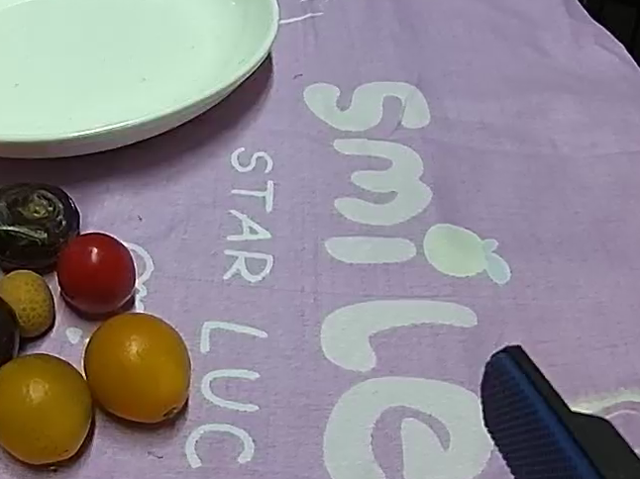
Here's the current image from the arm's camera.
**Question:** Suppose a gust pushed the orange seen at <138, 358> rightward in the camera's view. Would that bring it nearer to the yellow-orange round fruit seen at <39, 399> side to side?
**Answer:** no

**Question:** If something struck the yellow-orange round fruit seen at <39, 399> on its right as seen in the photo, would the yellow-orange round fruit seen at <39, 399> move toward the middle or the edge of the frame?
**Answer:** the edge

